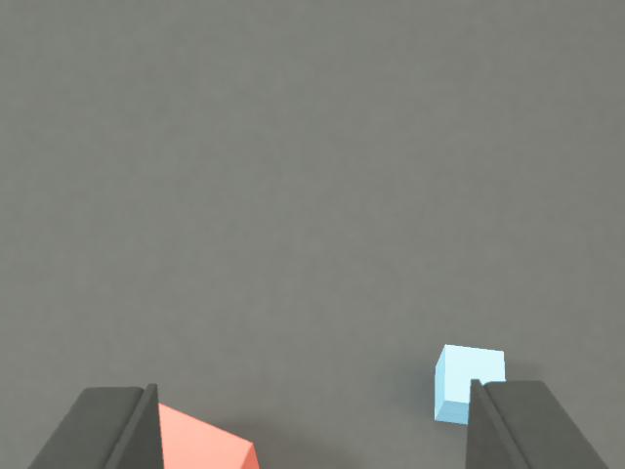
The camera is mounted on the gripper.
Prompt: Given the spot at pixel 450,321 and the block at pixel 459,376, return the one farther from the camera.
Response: spot at pixel 450,321

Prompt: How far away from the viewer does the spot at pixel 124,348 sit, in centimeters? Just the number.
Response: 26.5

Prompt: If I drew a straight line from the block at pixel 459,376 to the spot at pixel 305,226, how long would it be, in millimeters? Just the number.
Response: 109

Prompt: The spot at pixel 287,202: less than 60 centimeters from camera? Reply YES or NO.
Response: YES

